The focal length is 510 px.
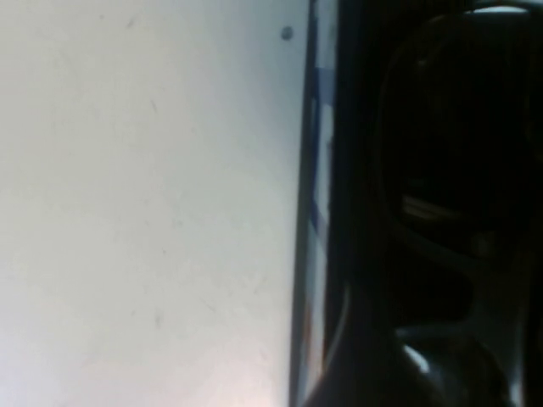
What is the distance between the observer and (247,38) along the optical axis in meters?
0.131

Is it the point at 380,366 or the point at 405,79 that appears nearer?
the point at 380,366

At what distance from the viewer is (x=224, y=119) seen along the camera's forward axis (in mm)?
136

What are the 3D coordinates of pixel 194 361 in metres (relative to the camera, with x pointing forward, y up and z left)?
(0.157, -0.045, 0.023)

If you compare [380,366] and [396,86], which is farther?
[396,86]

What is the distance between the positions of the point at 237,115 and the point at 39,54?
0.052 metres

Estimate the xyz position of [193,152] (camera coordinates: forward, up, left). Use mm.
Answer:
(139, 17, 20)

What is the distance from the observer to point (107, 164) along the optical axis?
13.9cm

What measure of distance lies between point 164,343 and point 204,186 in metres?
0.050

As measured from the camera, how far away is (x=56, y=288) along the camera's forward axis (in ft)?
0.490

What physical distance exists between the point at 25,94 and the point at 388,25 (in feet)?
0.302

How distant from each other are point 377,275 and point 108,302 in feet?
0.267

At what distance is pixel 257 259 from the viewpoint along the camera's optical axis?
147 mm

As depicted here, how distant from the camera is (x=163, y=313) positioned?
5.99 inches

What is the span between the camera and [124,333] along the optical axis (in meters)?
0.154

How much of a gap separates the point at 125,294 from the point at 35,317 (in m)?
0.027

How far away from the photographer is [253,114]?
0.136m

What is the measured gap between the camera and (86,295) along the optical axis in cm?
15.0

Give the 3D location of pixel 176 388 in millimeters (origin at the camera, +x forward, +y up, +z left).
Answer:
(159, -54, 29)

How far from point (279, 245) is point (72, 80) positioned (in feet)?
0.229

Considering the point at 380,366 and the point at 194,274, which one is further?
the point at 194,274
